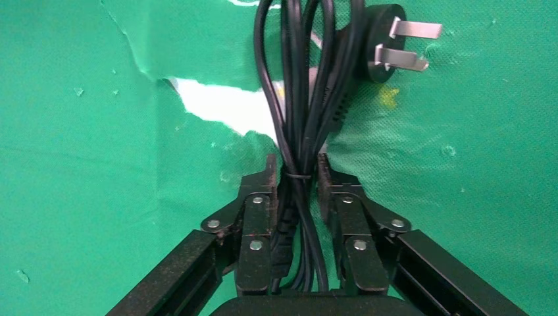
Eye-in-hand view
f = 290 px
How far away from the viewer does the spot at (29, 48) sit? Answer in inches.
8.6 in
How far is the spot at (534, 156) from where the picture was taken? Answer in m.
0.154 m
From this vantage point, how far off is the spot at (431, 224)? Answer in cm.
17.2 cm
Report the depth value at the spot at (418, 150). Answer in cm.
16.6 cm
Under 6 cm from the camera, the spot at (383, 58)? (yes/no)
no
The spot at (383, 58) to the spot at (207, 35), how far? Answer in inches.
4.4 in
